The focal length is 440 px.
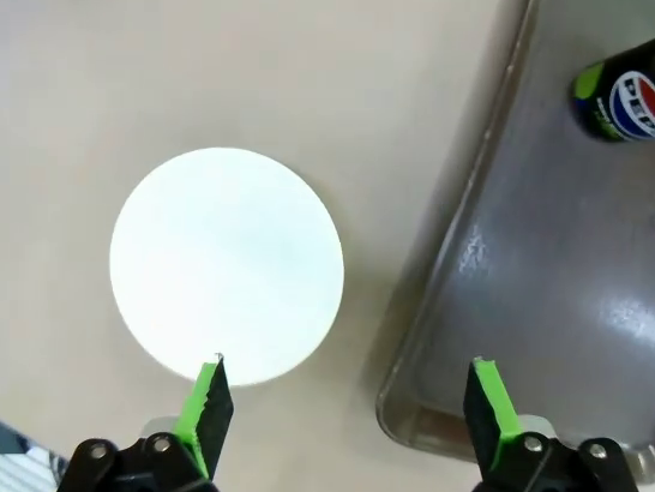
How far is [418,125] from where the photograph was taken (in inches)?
9.30

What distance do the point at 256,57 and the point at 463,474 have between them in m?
0.305

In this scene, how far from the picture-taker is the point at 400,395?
24.8 centimetres

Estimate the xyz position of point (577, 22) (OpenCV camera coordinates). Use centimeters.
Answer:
(16.0, -14.6, 22.3)

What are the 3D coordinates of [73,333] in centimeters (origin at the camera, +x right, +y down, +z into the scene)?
(-16.9, 5.7, 25.3)

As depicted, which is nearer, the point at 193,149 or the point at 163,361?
the point at 163,361

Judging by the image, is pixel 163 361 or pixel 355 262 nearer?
pixel 163 361

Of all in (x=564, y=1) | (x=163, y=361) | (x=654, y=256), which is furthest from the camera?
(x=654, y=256)

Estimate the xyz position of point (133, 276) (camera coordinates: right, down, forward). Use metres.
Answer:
(-0.094, 0.015, 0.197)

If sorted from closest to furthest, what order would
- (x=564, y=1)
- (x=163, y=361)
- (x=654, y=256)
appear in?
(x=163, y=361)
(x=564, y=1)
(x=654, y=256)

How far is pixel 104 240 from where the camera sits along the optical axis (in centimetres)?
24.4

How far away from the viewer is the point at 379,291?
0.817 ft

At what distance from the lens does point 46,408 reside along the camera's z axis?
0.261 m

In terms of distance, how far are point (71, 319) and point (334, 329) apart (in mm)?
173

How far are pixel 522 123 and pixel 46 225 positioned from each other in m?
0.303

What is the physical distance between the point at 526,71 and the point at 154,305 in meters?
0.245

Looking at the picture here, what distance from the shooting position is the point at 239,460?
0.266 meters

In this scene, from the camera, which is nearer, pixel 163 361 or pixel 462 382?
pixel 163 361

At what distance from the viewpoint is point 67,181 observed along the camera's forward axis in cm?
23.9

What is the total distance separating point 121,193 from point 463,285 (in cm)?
21.0

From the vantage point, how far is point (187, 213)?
0.639 ft

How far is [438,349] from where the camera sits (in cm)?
25.2

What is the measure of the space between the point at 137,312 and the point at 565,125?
0.263 m
